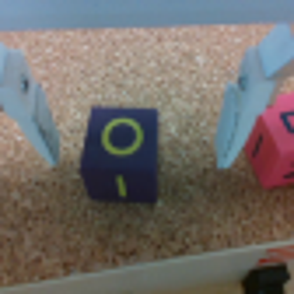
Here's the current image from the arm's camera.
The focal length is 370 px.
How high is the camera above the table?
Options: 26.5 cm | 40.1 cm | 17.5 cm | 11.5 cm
17.5 cm
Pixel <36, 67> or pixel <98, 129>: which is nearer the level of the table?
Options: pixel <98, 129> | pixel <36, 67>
pixel <36, 67>
